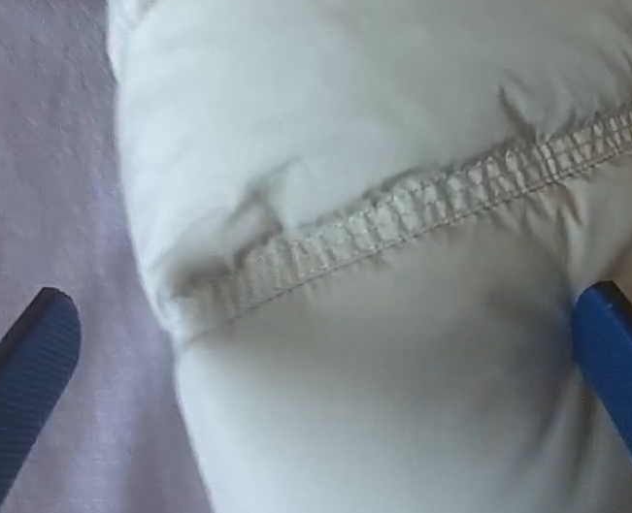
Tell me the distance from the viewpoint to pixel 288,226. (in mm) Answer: 127 millimeters
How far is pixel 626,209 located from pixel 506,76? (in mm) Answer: 42 millimeters
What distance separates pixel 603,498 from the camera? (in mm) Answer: 106 millimeters
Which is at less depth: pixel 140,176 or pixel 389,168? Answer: pixel 389,168
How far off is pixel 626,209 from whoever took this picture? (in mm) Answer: 124 millimeters
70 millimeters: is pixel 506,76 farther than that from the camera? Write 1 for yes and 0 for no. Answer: 1
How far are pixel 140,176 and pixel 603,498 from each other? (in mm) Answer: 133 millimeters
